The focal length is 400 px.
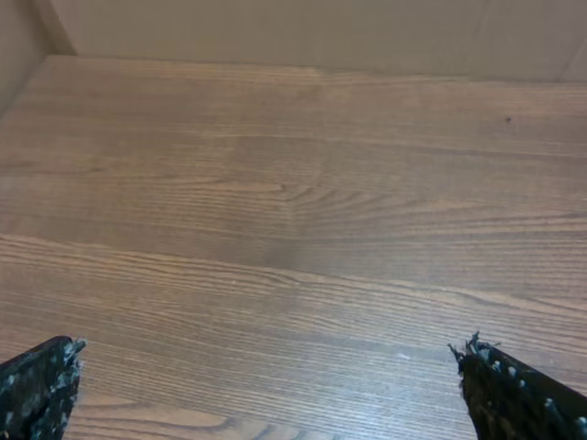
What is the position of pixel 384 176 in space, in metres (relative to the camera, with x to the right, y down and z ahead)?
(0.120, -0.058, 0.535)

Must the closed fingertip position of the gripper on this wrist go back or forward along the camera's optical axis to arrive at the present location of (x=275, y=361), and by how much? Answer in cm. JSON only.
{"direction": "forward", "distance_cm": 30.7}

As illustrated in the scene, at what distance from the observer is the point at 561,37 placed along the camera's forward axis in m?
0.58

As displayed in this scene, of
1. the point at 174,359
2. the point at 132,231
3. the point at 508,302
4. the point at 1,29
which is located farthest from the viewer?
the point at 1,29

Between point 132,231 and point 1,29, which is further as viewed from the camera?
point 1,29

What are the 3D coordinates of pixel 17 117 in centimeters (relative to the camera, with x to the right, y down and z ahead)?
(-44.4, -16.4, 61.4)

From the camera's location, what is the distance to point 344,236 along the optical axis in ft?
1.58

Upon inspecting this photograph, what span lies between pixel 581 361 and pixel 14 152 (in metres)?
0.76

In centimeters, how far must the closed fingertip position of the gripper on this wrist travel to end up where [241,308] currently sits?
34.9

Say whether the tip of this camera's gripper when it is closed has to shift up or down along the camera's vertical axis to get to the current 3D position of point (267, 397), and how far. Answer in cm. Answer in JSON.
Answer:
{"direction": "down", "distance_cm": 13.9}

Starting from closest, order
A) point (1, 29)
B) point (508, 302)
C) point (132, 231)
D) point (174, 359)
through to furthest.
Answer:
point (174, 359)
point (508, 302)
point (132, 231)
point (1, 29)

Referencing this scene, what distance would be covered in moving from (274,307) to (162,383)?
137mm

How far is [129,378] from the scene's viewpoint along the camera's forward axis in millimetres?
393

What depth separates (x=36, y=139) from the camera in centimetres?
58.5

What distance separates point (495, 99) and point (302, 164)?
32.2 centimetres

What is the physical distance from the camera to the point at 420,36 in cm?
60.4

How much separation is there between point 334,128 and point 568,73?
0.38 m

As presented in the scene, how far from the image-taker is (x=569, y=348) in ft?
1.34

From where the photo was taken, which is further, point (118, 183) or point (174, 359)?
point (118, 183)

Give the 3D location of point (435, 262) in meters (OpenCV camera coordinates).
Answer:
(0.163, 0.048, 0.463)

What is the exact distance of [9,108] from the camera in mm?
627

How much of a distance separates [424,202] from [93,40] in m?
0.62

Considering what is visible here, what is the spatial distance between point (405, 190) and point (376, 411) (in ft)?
0.89

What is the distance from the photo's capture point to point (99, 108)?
622 mm

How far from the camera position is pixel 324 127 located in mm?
587

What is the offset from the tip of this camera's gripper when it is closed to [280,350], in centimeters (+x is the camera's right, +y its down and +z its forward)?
(-0.8, 10.0, 31.3)

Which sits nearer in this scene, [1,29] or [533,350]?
[533,350]
